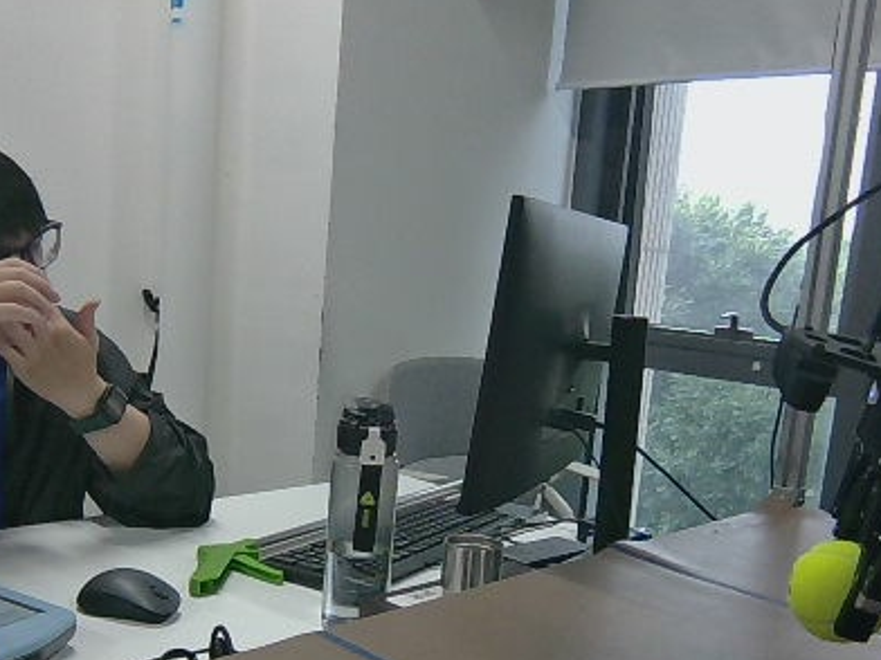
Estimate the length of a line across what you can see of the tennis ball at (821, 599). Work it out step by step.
True span ≈ 6.1 cm
Edge pixels: (816, 637), (829, 541)
Span in pixels = sqrt((829 - 816)^2 + (637 - 541)^2) = 97 px
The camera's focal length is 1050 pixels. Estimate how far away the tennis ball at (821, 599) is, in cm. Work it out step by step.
Depth = focal length * true span / span in pixels = 1050 * 6.1 / 97 = 66.0 cm
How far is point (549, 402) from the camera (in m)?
1.204
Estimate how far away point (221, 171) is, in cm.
258.5
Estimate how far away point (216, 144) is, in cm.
256.9
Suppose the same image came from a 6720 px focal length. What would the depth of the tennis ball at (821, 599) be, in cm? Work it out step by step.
Depth = focal length * true span / span in pixels = 6720 * 6.1 / 97 = 422.6 cm
